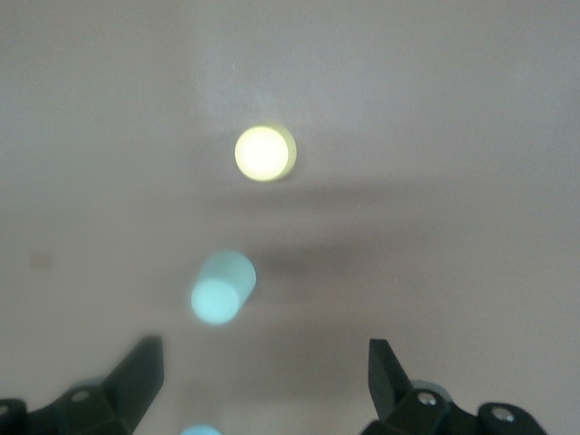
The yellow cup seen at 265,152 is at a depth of 36.6 cm.
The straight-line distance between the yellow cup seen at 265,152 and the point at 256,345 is 28.9 cm.
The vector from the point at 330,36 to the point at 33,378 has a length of 63.9 cm.
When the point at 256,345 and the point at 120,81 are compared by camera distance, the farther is the point at 256,345.
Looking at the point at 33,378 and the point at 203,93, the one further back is the point at 33,378.
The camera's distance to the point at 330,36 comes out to 41.5 cm.
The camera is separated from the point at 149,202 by 46.2 cm.
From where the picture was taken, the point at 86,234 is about 47.2 cm away.
